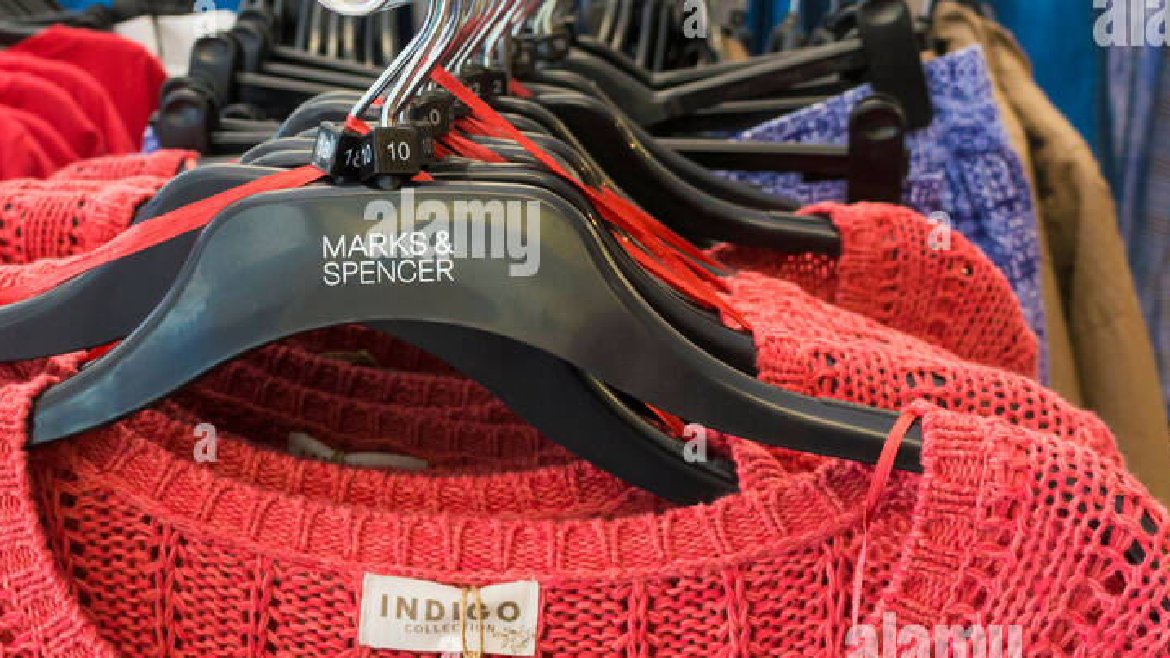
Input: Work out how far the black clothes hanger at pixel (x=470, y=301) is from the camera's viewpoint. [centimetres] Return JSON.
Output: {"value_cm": 81.7}
